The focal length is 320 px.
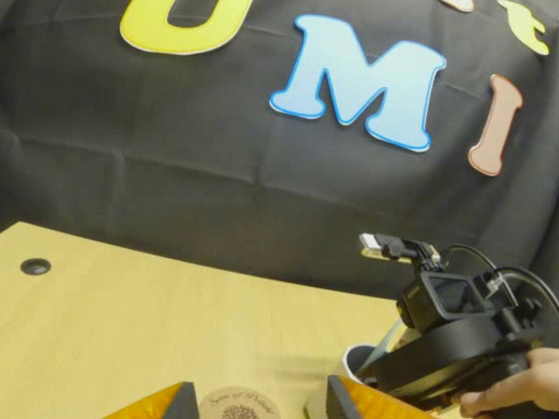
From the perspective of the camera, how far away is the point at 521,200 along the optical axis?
2.800 ft

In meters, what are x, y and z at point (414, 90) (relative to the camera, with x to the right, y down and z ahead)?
(0.367, -0.378, 0.743)

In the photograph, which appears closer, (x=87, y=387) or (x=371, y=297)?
(x=87, y=387)

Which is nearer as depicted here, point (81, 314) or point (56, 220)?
point (81, 314)

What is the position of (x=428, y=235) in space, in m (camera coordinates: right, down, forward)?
(0.432, 0.075, 0.833)

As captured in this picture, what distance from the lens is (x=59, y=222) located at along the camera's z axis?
2.302ft

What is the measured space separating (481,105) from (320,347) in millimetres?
890

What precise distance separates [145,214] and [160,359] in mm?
456

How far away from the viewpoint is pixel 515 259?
0.900m

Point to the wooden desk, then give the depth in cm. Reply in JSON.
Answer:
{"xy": [74, 323], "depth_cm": 37.9}

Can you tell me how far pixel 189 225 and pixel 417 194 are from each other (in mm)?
614

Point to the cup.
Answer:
(355, 360)

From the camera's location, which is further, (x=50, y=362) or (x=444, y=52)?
(x=444, y=52)

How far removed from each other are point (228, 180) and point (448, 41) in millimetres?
818

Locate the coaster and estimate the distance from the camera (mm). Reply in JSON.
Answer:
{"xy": [240, 414], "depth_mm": 308}

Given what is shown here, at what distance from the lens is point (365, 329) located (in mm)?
632

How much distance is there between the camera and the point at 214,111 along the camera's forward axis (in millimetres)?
705

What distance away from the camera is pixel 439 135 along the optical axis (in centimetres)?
77.6

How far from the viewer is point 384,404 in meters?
0.103

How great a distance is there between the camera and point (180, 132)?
704 mm
